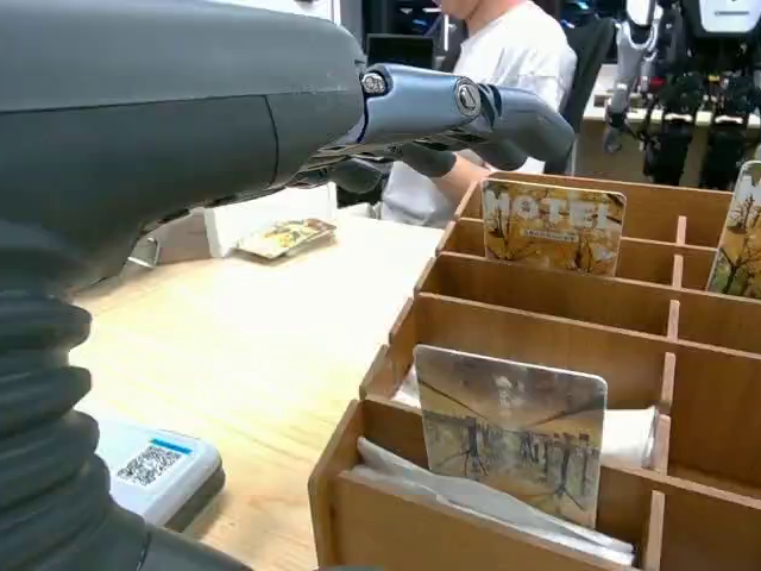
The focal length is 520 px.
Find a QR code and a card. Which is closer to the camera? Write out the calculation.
QR code: at (156, 458), depth: about 22.3 cm
Card: at (510, 413), depth: about 14.3 cm
Comparison: 14.3 < 22.3
Closer: card
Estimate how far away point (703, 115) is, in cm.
204.2
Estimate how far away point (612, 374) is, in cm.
18.8
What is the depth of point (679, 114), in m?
2.072
